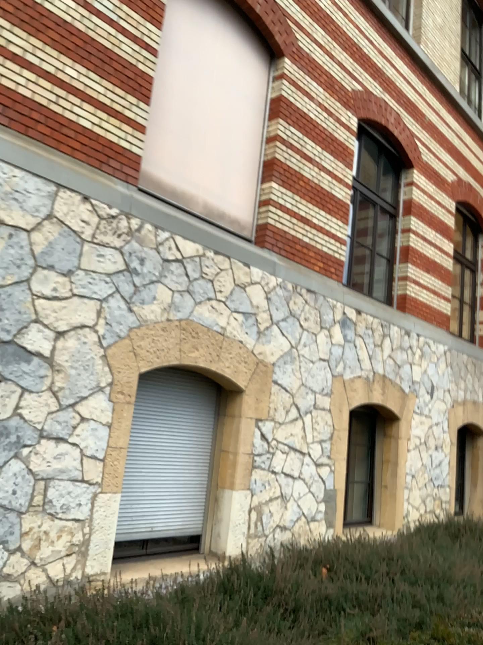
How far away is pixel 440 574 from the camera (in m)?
3.96

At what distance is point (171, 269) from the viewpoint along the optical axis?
16.0 ft

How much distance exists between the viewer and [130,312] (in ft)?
14.9

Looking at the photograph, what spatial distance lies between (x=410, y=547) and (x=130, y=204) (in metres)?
3.77

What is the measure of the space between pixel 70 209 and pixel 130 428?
1952 mm

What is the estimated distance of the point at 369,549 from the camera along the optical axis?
442 centimetres

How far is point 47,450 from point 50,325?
0.91 m

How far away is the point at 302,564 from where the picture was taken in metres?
3.76

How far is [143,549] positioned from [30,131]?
12.1 feet

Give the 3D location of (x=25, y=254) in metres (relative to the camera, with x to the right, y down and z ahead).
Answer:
(-1.56, -0.44, 3.89)

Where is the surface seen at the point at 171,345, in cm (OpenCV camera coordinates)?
(-62, 26, 478)

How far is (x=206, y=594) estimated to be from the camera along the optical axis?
121 inches

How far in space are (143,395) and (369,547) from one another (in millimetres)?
2330

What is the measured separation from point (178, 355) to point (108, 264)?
102 cm

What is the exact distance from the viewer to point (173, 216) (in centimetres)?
495

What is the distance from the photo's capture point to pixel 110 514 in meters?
4.31

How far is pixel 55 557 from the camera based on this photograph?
3.88 meters

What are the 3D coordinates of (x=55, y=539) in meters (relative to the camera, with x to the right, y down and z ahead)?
(-1.34, 1.62, 3.90)
